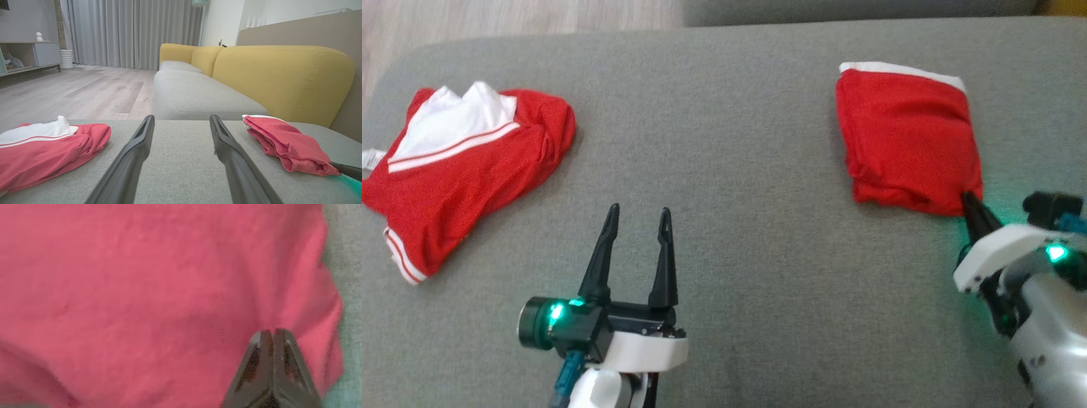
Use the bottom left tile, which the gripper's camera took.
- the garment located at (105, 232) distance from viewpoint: 12 centimeters.
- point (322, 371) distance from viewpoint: 9 centimeters.
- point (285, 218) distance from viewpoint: 11 centimeters.
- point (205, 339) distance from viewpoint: 10 centimeters.
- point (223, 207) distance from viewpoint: 11 centimeters.
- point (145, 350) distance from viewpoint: 10 centimeters.
